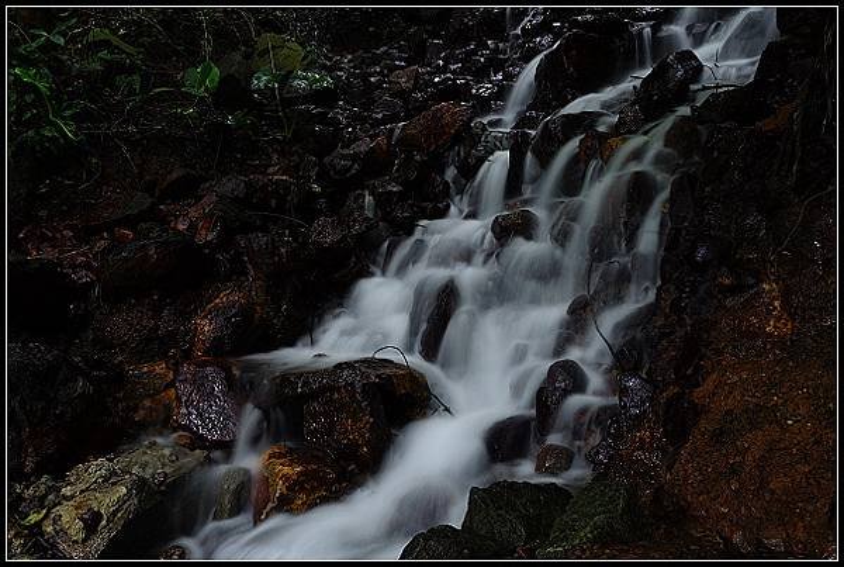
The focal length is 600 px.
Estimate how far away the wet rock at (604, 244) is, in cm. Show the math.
Endpoints: (602, 226), (602, 262)
Real span ≈ 28.9 cm
Apparent span = 262 − 226 = 36 px
Distance from the camera = focal length × real span / apparent span = 600 × 28.9 / 36 = 481.7 cm
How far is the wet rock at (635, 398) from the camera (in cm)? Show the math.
Endpoints: (634, 372), (634, 418)
Real span ≈ 25.2 cm
Apparent span = 418 − 372 = 46 px
Distance from the camera = focal length × real span / apparent span = 600 × 25.2 / 46 = 328.7 cm
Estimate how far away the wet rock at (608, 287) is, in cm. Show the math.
Endpoints: (612, 260), (611, 305)
Real span ≈ 33.8 cm
Apparent span = √((612 − 611)² + (305 − 260)²) = 45 px
Distance from the camera = focal length × real span / apparent span = 600 × 33.8 / 45 = 450.7 cm
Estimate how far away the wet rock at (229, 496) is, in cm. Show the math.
Endpoints: (238, 466), (229, 518)
Real span ≈ 33.6 cm
Apparent span = √((238 − 229)² + (518 − 466)²) = 53 px
Distance from the camera = focal length × real span / apparent span = 600 × 33.6 / 53 = 380.4 cm
